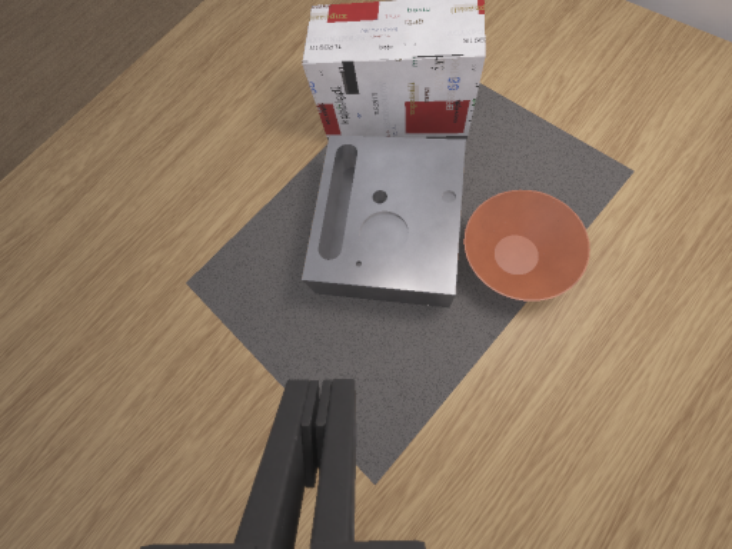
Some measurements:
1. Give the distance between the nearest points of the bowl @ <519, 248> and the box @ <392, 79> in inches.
4 inches
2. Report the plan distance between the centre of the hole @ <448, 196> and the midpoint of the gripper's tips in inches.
9 inches
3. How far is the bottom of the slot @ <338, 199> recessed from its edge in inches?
2 inches
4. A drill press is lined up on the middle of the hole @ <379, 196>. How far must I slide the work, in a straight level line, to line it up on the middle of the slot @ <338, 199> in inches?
2 inches
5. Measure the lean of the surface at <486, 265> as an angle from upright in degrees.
47°
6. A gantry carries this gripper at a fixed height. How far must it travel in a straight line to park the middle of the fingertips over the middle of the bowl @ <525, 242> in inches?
9 inches
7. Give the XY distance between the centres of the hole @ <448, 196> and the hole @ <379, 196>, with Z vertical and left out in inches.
3 inches
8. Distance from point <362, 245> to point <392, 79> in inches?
7 inches
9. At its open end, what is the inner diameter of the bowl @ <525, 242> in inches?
5 inches
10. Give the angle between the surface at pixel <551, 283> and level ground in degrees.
44°
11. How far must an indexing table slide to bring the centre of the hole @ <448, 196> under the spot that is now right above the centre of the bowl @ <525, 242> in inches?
4 inches
